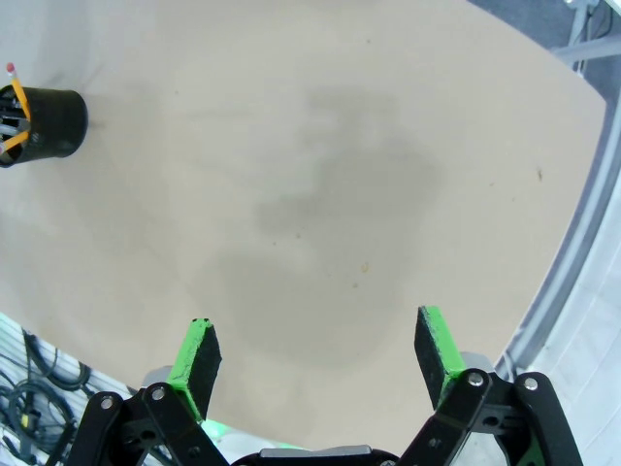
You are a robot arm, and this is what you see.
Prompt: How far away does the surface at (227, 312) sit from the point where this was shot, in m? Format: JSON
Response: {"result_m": 0.379}

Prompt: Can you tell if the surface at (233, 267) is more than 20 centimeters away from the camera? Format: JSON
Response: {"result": true}

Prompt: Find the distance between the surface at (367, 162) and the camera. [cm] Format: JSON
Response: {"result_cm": 33.6}

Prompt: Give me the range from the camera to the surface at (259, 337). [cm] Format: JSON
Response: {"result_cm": 38.6}

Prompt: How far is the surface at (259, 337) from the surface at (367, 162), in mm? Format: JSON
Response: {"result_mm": 223}

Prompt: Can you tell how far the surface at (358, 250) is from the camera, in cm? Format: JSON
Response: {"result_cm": 35.9}

